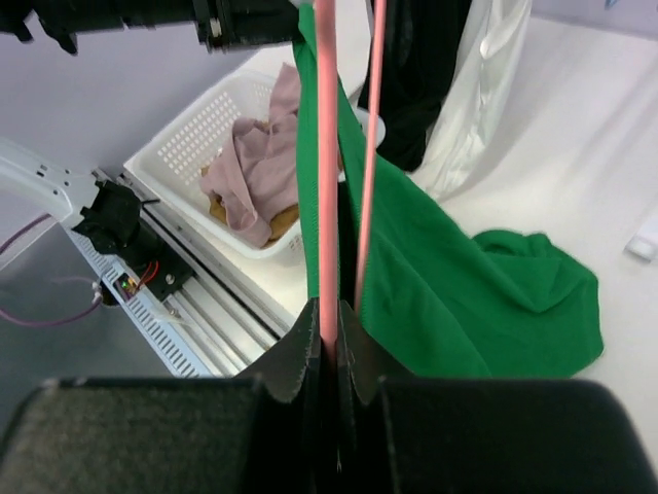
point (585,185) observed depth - 0.54 m
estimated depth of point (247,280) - 0.60 m
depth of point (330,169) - 0.11 m
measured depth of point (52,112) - 0.74 m
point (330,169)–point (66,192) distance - 0.53 m
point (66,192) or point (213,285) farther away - point (213,285)
